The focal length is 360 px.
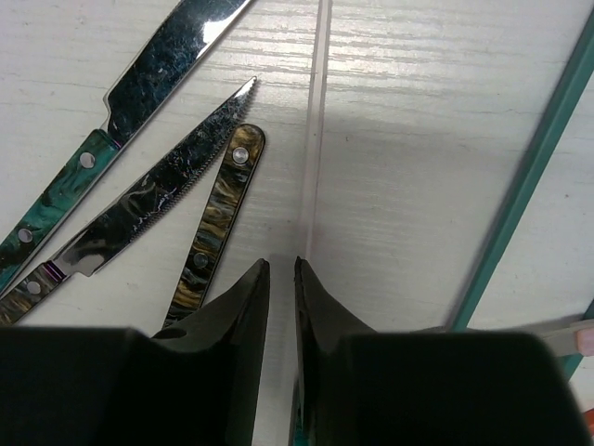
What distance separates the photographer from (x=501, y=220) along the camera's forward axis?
143 mm

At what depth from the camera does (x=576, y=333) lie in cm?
14.5

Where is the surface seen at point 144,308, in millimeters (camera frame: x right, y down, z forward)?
(-71, 37, 167)

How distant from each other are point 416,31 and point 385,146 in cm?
4.1

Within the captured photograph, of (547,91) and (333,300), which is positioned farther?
(547,91)

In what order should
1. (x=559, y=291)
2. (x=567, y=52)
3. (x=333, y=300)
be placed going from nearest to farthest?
(x=333, y=300) → (x=567, y=52) → (x=559, y=291)

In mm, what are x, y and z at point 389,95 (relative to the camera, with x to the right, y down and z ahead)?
(34, -49, 134)

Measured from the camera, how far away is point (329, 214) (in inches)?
5.85

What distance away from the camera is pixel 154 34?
13.1 centimetres

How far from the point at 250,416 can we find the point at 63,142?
5.12 inches

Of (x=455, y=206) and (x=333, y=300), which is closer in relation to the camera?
(x=333, y=300)

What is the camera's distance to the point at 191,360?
1.73 inches

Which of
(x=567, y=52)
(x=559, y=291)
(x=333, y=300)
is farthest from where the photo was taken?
(x=559, y=291)

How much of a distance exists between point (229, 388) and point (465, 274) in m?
0.121

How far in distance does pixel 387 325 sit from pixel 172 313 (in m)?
0.095

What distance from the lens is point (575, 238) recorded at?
0.475 ft

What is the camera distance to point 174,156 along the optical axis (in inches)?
5.61

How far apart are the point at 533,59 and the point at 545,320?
0.106m

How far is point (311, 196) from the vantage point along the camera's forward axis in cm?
14.7

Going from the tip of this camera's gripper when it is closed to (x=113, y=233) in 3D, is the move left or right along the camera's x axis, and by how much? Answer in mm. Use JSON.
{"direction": "left", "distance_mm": 72}

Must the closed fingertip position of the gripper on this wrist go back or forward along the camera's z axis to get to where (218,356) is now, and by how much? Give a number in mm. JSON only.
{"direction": "back", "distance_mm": 93}

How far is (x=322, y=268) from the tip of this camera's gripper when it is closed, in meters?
0.018

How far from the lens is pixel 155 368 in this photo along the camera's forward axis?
1.54 inches

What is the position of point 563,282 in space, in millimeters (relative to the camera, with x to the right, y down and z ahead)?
(111, 22, 150)

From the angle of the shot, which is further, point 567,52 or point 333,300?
point 567,52

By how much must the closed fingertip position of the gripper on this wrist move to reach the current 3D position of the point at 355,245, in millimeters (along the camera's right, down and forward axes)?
(31, -9, 2)

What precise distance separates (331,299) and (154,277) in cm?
9.6
